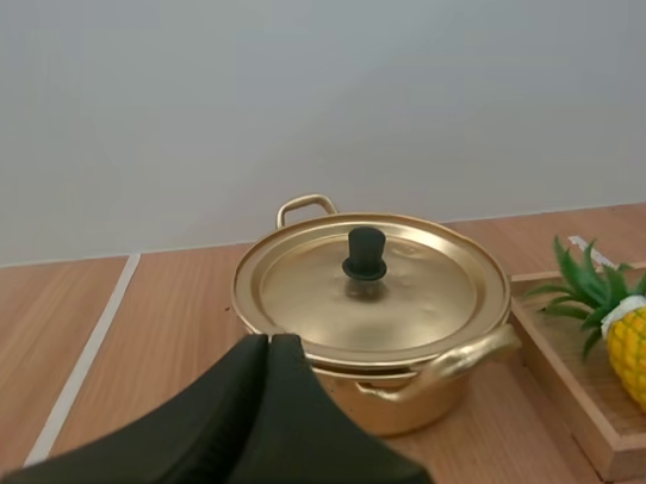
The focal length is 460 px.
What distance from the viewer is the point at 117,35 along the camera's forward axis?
15.31 inches

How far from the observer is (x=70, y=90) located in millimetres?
407

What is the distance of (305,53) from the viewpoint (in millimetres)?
412

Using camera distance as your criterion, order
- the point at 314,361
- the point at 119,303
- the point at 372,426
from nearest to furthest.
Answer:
the point at 314,361 < the point at 372,426 < the point at 119,303

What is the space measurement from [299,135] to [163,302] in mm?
201

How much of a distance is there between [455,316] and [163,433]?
21.3cm

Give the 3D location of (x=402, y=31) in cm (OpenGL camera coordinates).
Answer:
(7.1, 18.9, -41.2)

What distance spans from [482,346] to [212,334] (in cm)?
22.9

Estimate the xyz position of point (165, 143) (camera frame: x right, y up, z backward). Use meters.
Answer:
(-0.151, 0.094, -0.440)

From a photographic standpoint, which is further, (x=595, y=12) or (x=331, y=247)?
(x=595, y=12)

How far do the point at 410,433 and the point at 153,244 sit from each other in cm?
33.6

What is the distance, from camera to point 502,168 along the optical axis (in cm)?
48.9

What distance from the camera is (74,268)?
1.556ft

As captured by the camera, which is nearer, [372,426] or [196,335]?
[372,426]

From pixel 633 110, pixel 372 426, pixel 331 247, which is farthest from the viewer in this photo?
pixel 633 110

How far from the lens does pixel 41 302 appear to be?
425mm

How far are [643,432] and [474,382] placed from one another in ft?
0.306

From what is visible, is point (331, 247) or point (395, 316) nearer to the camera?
point (395, 316)

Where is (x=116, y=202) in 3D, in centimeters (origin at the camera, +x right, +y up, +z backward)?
(-20.9, 4.0, -46.4)

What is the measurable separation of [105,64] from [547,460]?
0.443 meters

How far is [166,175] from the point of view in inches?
17.96

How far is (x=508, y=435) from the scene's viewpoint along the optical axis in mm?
271

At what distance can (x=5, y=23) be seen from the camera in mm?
375
